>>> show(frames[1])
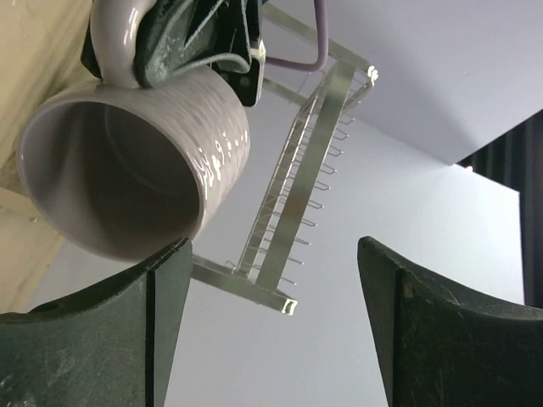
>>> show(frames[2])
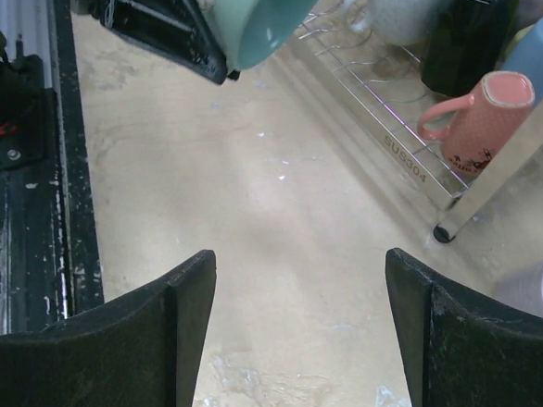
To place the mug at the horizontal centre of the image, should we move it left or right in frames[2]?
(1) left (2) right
(1) left
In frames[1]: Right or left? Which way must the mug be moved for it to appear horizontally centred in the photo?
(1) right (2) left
(1) right
